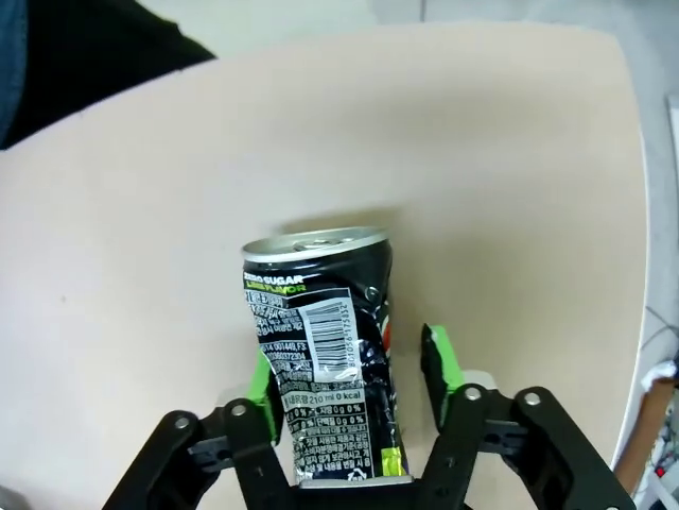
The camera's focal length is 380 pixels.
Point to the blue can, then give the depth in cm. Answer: There isn't a blue can in this view.
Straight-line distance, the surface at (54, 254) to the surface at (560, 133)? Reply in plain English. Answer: Around 25.9 centimeters, point to point.
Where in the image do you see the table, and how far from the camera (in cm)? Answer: (128, 267), 17.0 centimeters
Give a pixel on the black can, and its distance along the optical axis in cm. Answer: (330, 362), 12.2 centimeters
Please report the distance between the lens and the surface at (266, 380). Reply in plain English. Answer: It's roughly 12.5 centimeters from the lens.
